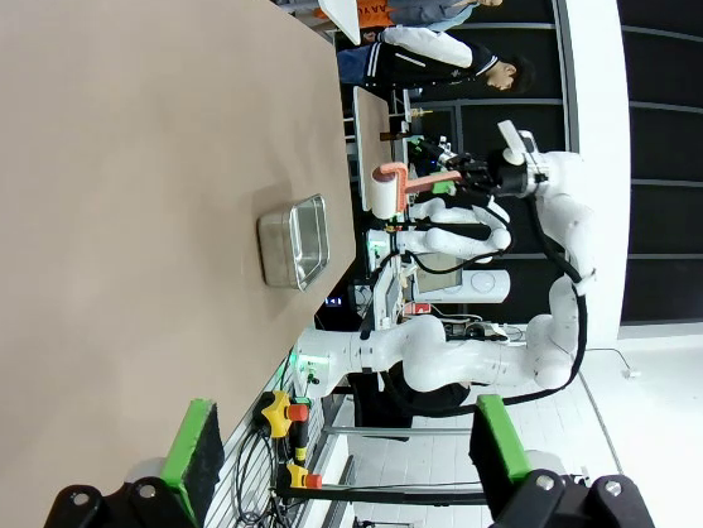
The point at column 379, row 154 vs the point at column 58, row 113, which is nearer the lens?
point at column 58, row 113
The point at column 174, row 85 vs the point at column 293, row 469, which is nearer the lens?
point at column 174, row 85
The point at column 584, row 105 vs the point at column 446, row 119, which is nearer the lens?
point at column 584, row 105
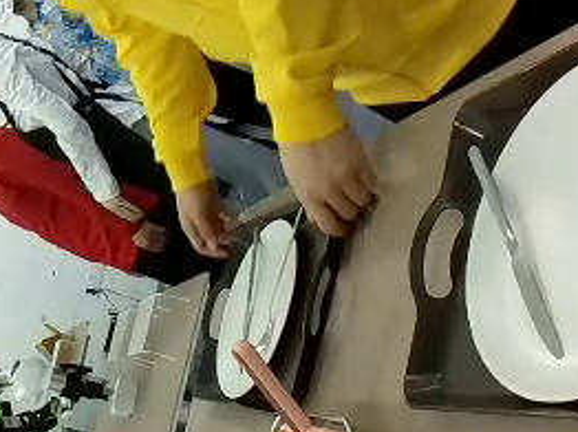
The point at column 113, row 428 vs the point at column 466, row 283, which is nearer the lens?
point at column 466, row 283
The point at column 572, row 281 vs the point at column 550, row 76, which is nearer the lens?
point at column 572, row 281
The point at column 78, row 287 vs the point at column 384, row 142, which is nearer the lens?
point at column 384, row 142
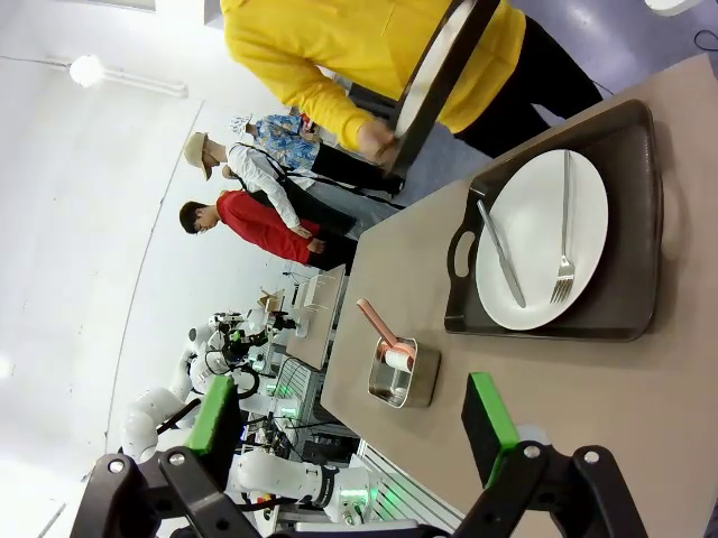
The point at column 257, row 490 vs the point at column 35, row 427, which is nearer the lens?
point at column 257, row 490
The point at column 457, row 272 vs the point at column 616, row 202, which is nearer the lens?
point at column 616, row 202
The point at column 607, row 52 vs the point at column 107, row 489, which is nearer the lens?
point at column 107, row 489
